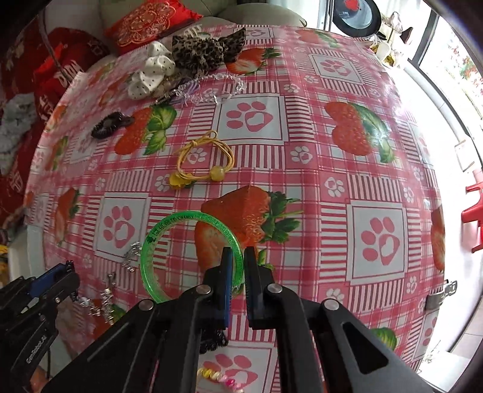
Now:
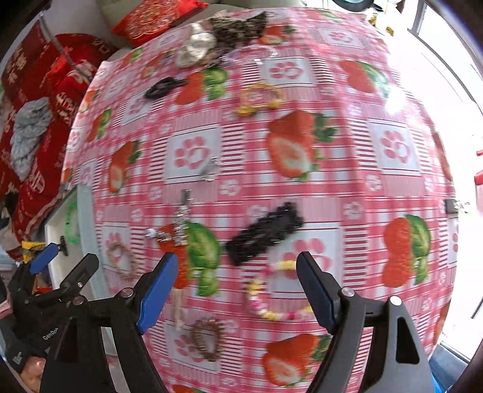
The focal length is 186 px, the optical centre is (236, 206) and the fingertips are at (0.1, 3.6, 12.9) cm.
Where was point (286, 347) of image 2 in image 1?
out of view
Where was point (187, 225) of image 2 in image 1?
[112, 308]
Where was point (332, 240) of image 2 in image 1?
[263, 359]
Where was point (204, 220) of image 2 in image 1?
[126, 307]
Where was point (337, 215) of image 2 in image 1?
[273, 336]
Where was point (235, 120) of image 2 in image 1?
[166, 191]
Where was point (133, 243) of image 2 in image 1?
[74, 307]
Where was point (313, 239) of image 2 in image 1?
[239, 356]
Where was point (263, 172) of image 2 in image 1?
[187, 273]
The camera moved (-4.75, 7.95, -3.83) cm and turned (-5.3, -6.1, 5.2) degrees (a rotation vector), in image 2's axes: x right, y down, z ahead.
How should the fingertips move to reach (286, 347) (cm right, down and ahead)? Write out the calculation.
Same point in image 1: out of view, so can't triangulate
Depth: about 15.0 cm
Right of the camera: about 5.2 cm
Down from the camera: about 14.9 cm
Offset = (right, down, depth) - fingertips = (5.2, 14.9, 15.0) - (0.1, 3.6, 12.9) = (5.1, 11.3, 2.1) cm
Between the fingers? no
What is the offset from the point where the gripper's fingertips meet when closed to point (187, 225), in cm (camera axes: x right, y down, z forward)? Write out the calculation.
Same point in image 1: (112, 308)
Lens distortion: too large to triangulate
Depth: about 19.9 cm
Right of the camera: about -5.4 cm
Down from the camera: about 2.1 cm
Offset = (right, down, depth) - fingertips = (-5.4, 2.1, 19.9) - (0.1, 3.6, 12.9) = (-5.5, -1.5, 7.0) cm
Between the fingers? no
